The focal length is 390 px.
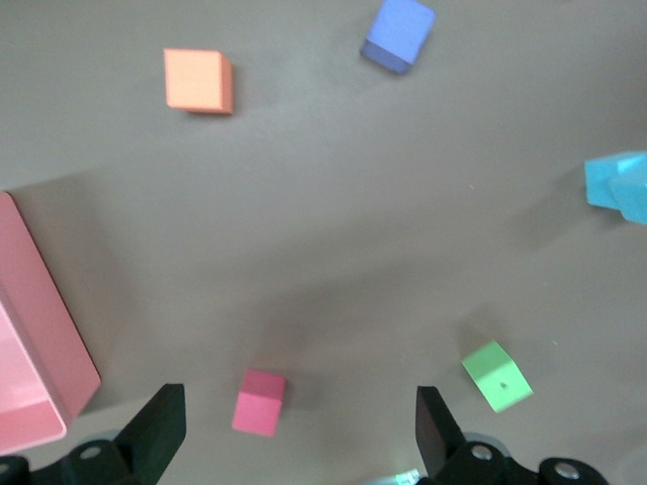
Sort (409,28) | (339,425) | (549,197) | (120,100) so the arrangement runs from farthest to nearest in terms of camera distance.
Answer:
(339,425) → (549,197) → (120,100) → (409,28)

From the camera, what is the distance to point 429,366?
59.5 centimetres

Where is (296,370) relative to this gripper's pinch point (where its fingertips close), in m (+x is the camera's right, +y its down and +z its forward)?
(-0.035, 0.124, 0.425)

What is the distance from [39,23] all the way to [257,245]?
0.37 meters

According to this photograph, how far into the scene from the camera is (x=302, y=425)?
612 millimetres

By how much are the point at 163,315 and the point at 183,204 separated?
166 mm

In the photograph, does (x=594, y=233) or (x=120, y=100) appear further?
(x=594, y=233)

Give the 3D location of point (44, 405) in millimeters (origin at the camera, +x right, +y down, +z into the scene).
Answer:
(-407, 230, 561)

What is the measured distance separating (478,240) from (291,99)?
0.32 metres

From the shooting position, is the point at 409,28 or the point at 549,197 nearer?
the point at 409,28

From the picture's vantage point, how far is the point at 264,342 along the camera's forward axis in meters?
0.58

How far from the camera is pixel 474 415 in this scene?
61.9cm

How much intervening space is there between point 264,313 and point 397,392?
24.1 cm

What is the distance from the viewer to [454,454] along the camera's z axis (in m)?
0.11

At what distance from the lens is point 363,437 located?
0.62 metres

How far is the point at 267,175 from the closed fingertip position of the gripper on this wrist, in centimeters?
39.5

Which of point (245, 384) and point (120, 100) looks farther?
point (245, 384)

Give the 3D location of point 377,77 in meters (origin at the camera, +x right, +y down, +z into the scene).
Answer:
(0.065, -0.216, 0.497)

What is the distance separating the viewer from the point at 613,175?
49.2 centimetres

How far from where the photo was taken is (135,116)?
1.631 feet

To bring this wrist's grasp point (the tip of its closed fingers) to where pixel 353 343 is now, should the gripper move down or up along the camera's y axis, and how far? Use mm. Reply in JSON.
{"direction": "down", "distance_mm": 81}

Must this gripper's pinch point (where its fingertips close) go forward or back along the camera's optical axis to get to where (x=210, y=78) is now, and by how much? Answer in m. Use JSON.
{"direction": "forward", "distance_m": 0.266}

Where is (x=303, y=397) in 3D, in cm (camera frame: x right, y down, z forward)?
(-3.5, 23.2, 60.0)

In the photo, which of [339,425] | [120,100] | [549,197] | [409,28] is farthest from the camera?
[339,425]

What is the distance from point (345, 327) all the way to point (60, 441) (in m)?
0.48

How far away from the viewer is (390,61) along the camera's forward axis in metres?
0.47

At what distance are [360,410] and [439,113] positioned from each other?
1.481 feet
